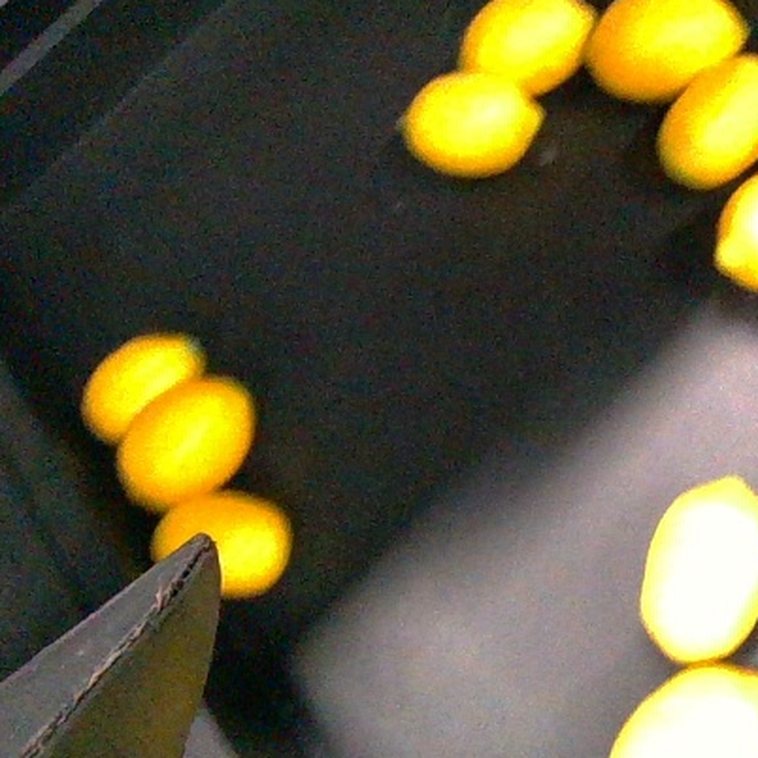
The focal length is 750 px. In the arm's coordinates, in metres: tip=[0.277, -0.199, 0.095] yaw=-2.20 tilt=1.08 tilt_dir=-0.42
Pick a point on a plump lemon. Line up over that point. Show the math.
Plump lemon: pixel (664, 31)
Going straight down, the gripper lands at: (700, 736)
Offset right in the image ≈ 0.035 m (measured in the arm's xy plane; from this camera angle, the point appears left of the landing spot)
Offset up in the image ≈ 0.375 m
Image right, in the arm's axes = (cos(yaw), sin(yaw)) = (cos(-2.20), sin(-2.20)) = (-0.589, -0.808)
Image up, in the arm's axes = (-sin(yaw), cos(yaw)) = (0.808, -0.589)
Move = offset right · image right + offset up · image up = 0.035 · (-0.589, -0.808) + 0.375 · (0.808, -0.589) = (0.282, -0.249) m
New position = tip + move = (0.277, -0.199) + (0.282, -0.249) = (0.559, -0.448) m
Distance to move = √(0.282² + (-0.249)²) = 0.376 m
Already lined up (within 0.02 m)? 0.376 ≥ 0.02, so no
